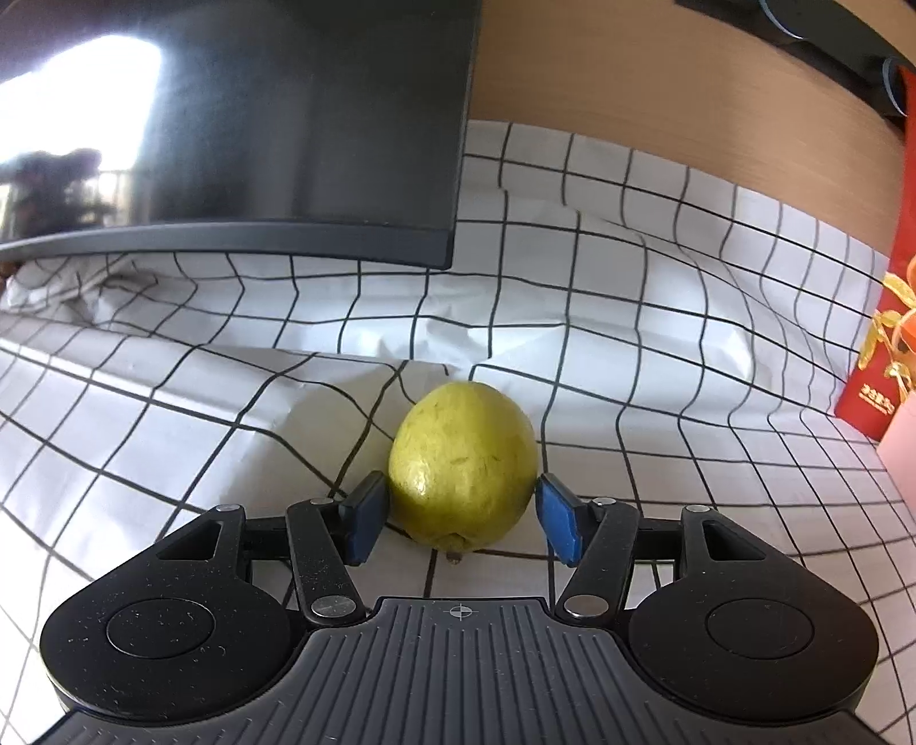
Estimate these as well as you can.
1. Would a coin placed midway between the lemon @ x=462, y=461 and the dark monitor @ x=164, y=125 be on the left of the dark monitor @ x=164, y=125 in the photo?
no
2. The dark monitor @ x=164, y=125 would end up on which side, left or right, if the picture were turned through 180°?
right
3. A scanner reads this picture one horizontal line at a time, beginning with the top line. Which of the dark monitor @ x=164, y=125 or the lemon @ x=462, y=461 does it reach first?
the dark monitor
